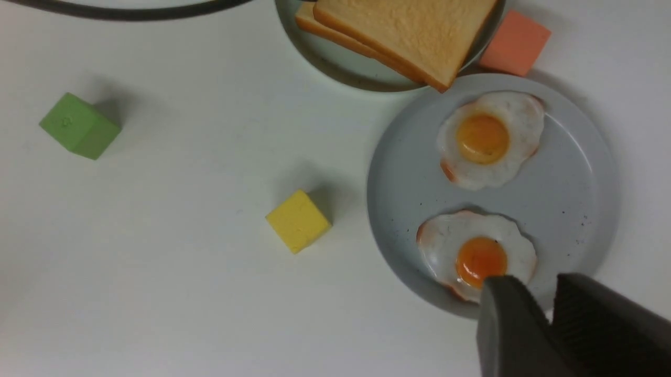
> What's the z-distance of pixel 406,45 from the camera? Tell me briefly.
The camera is separated from pixel 406,45 by 35.9 centimeters.
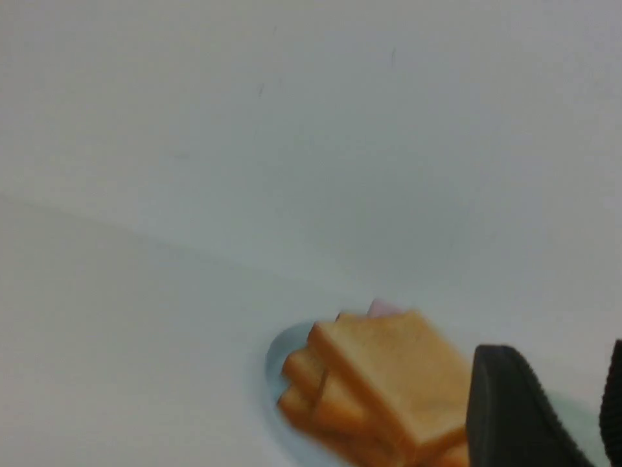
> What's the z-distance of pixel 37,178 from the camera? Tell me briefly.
The camera is separated from pixel 37,178 by 51.8 centimeters.
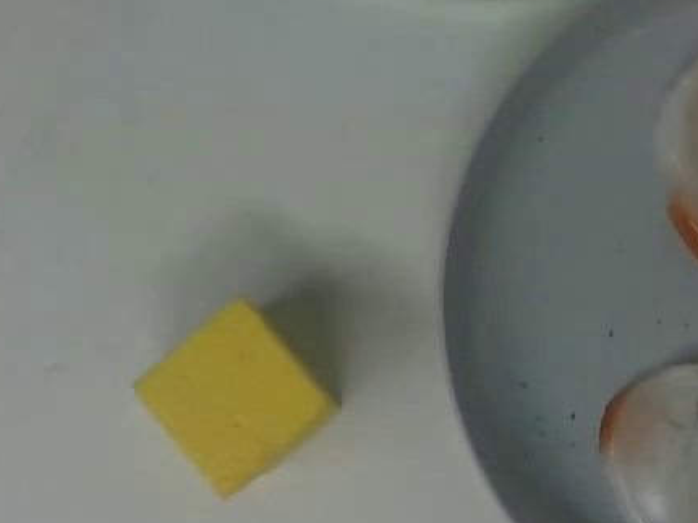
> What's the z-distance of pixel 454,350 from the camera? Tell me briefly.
The camera is separated from pixel 454,350 by 36.3 centimeters.
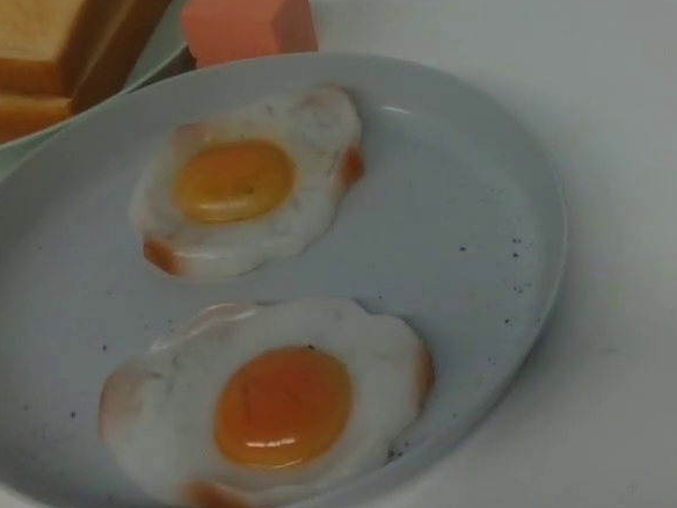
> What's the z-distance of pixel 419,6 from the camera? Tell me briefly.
The camera is separated from pixel 419,6 by 43.2 centimeters.
